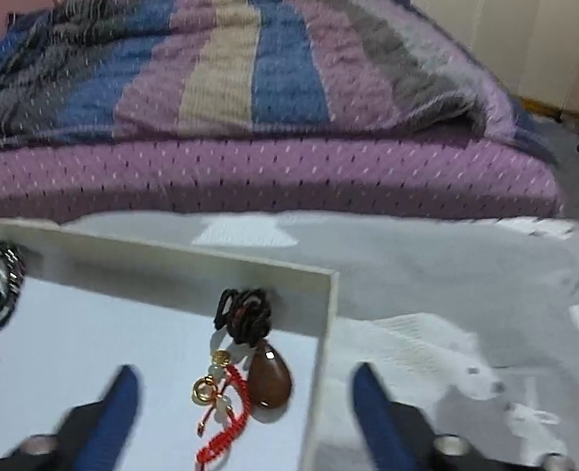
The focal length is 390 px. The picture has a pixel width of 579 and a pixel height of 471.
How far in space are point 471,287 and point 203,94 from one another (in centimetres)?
76.2

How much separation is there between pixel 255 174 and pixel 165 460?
2.155 ft

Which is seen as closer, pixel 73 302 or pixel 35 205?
pixel 73 302

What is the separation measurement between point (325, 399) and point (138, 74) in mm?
1015

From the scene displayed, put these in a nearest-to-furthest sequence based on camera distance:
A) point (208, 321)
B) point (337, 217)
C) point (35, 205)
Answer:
point (208, 321) < point (337, 217) < point (35, 205)

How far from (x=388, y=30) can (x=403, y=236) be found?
1.188m

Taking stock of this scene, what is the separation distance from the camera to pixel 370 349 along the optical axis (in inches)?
8.61

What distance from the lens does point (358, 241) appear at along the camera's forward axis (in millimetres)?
273

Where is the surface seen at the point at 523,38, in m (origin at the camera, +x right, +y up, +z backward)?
(1.419, 1.178, -1.793)

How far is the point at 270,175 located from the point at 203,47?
0.573 metres

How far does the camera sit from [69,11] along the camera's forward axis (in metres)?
1.232

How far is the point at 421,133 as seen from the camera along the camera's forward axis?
0.825 metres

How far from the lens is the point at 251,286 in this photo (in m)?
0.223

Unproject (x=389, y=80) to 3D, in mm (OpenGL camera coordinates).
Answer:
(252, 382, -890)

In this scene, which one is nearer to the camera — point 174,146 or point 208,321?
point 208,321

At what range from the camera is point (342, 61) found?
976mm

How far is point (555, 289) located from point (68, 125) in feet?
3.182

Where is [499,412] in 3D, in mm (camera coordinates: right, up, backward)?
(128, -100, -190)

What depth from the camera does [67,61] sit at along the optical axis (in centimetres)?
108.5

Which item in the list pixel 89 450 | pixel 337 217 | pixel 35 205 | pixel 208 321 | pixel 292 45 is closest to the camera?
pixel 89 450

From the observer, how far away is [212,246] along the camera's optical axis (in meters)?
0.266

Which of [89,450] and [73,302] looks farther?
[73,302]

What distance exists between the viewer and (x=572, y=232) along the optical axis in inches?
11.81
